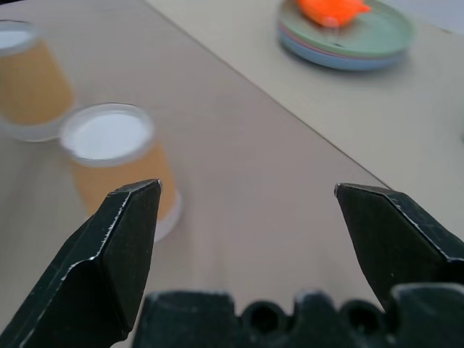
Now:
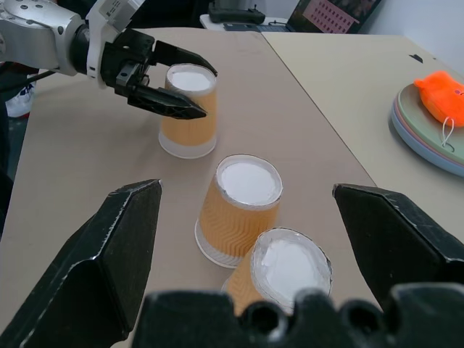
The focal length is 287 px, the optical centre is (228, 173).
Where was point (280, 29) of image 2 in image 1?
out of view
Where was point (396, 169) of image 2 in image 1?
[293, 80]
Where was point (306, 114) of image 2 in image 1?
[192, 53]
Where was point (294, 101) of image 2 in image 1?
[178, 45]
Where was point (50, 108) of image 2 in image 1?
out of view
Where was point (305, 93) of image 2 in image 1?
[189, 35]
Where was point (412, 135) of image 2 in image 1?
[299, 43]
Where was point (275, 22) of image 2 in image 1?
out of view
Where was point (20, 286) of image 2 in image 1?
out of view
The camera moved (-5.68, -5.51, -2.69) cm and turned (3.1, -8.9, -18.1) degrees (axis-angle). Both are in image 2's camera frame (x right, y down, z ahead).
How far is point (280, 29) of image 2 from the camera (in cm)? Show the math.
In image 1: out of view, so can't triangulate
Estimated depth ≈ 106.2 cm
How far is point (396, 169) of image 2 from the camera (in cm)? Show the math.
In image 1: (293, 80)
Lens distortion: small
Corrected for the turn = (293, 80) rotated by (-3.1, 8.9, 18.1) degrees = (365, 125)
Disparity in y = 125 − 169 = -44 px
Pixels from centre = 125 − 173 = -48 px
Depth = (focal length × move down − pixels from centre × move ahead) ÷ disparity = (287 × (-5.51) − (-48) × (-2.69)) ÷ (-44) = (-1581.37 − 129.12) ÷ (-44) = -1710.49 ÷ (-44) = 38.9 cm
